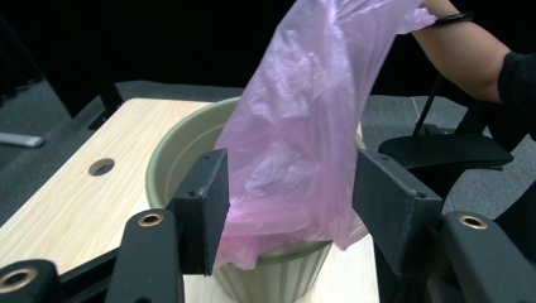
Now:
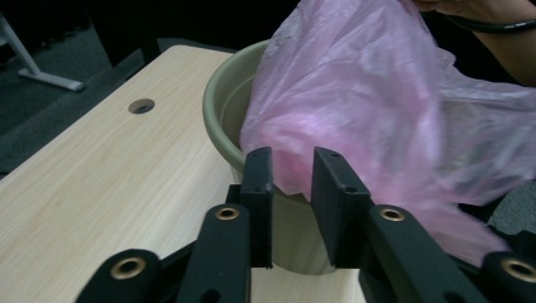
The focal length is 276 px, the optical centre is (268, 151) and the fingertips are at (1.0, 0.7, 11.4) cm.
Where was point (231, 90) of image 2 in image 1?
[180, 151]
